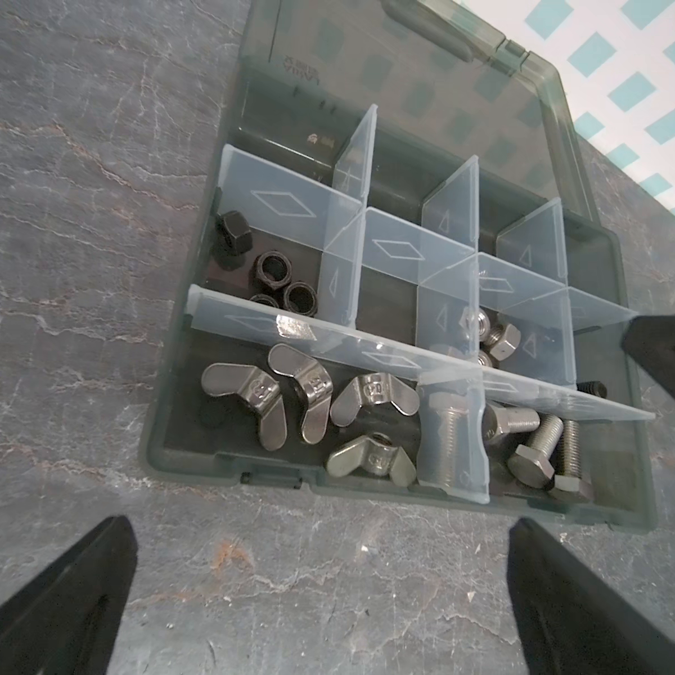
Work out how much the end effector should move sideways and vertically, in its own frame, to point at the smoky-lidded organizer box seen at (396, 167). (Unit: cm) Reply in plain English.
The sideways and vertical offset from the gripper's axis to the smoky-lidded organizer box seen at (396, 167) is 5.8cm right and 6.3cm up.

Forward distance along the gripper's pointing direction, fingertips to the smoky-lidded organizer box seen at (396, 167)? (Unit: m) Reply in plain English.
Only counting the approach direction, the smoky-lidded organizer box seen at (396, 167) is forward of the fingertip plane by 0.209m.

